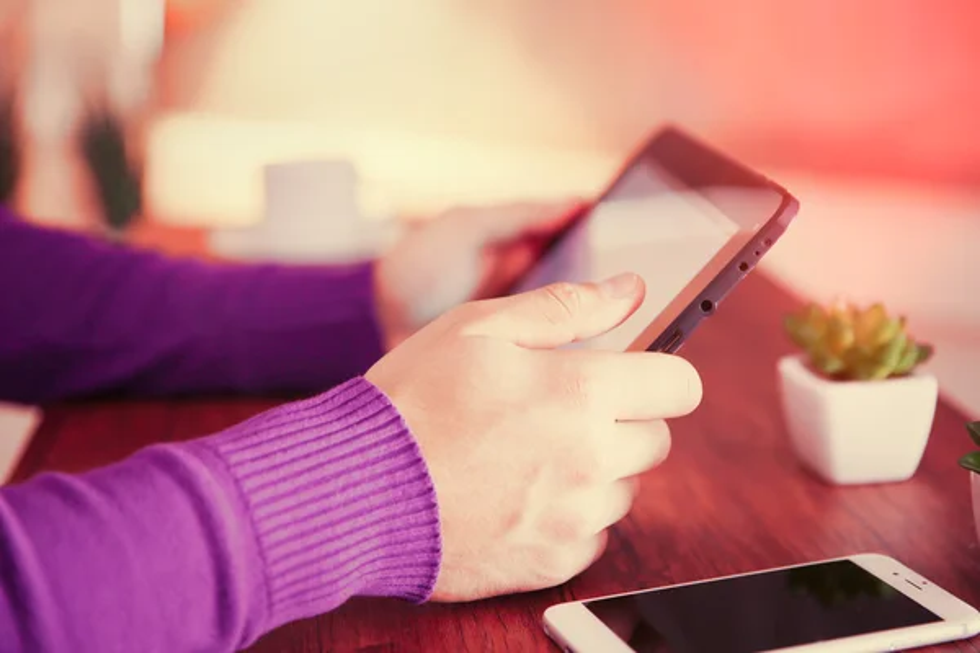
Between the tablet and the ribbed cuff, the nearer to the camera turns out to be the ribbed cuff.
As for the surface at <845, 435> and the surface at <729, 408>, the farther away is the surface at <729, 408>.
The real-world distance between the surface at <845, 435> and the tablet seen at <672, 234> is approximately 136 millimeters.
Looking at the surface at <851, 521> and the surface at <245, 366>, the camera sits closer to the surface at <851, 521>.
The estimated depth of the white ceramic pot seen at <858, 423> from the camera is 841 millimeters.
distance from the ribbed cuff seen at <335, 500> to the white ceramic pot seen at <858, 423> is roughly 281 millimeters
